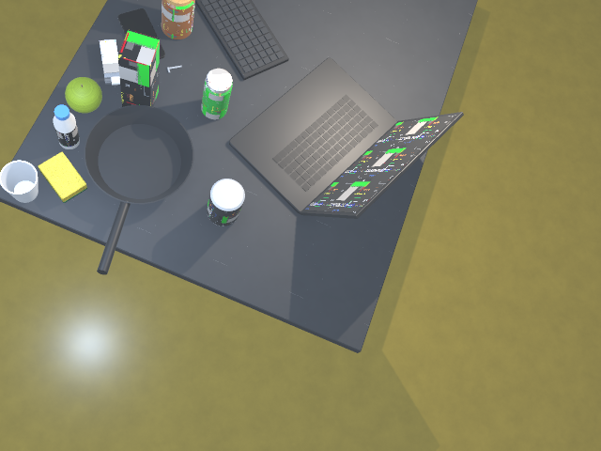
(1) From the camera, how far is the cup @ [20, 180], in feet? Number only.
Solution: 4.7
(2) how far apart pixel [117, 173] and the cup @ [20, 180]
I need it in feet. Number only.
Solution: 0.7
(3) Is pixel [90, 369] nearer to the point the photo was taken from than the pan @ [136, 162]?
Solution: no
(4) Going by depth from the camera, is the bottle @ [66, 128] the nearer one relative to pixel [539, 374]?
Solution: yes
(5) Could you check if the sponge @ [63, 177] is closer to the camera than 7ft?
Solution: yes
